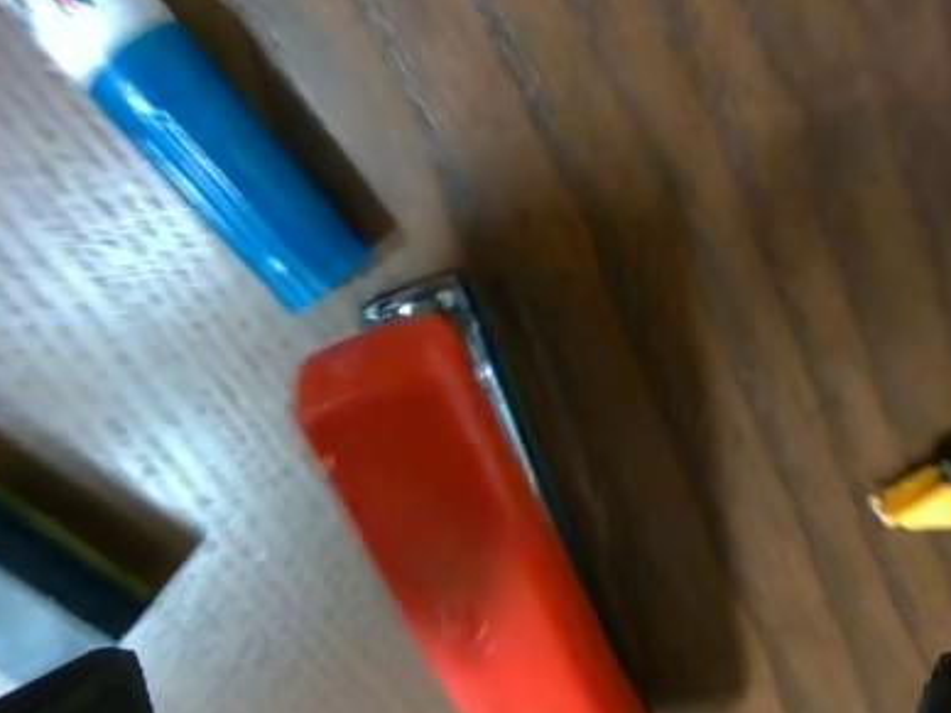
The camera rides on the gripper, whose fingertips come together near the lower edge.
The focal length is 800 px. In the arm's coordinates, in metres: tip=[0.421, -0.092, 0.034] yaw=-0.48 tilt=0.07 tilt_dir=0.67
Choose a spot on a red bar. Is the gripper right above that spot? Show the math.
Red bar: pixel (398, 417)
Spot straight below the gripper: (516, 661)
Error right in the image: about -0.013 m
Error up in the image: about 0.034 m
Image right, in the arm's axes = (cos(yaw), sin(yaw)) = (cos(-0.48), sin(-0.48)) = (0.887, -0.462)
Image up, in the arm's axes = (-sin(yaw), cos(yaw)) = (0.462, 0.887)
Move = error right * image right + error up * image up = -0.013 * (0.887, -0.462) + 0.034 * (0.462, 0.887) = (0.004, 0.036) m
Goal = tip + move = (0.421, -0.092) + (0.004, 0.036) = (0.425, -0.056) m
Distance to move = sqrt(0.004^2 + 0.036^2) = 0.036 m
Lined up (within 0.02 m)? 0.036 >= 0.02, so no
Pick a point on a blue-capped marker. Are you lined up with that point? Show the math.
Blue-capped marker: pixel (109, 33)
Spot straight below the gripper: (516, 661)
Error right in the image: about -0.049 m
Error up in the image: about 0.073 m
Image right, in the arm's axes = (cos(yaw), sin(yaw)) = (cos(-0.48), sin(-0.48)) = (0.887, -0.462)
Image up, in the arm's axes = (-sin(yaw), cos(yaw)) = (0.462, 0.887)
Move = error right * image right + error up * image up = -0.049 * (0.887, -0.462) + 0.073 * (0.462, 0.887) = (-0.010, 0.087) m
Goal = tip + move = (0.421, -0.092) + (-0.010, 0.087) = (0.411, -0.005) m
Distance to move = sqrt((-0.010)^2 + 0.087^2) = 0.088 m
Lined up (within 0.02 m)? 0.088 >= 0.02, so no
